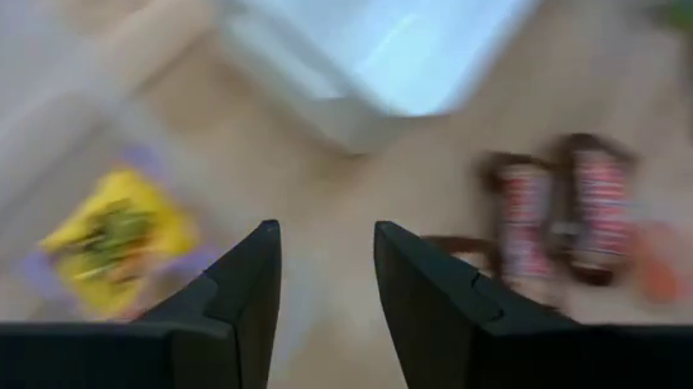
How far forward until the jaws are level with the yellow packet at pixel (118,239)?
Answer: 0.064 m
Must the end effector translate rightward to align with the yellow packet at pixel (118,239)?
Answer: no
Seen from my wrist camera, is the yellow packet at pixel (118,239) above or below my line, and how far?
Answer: 0.038 m down
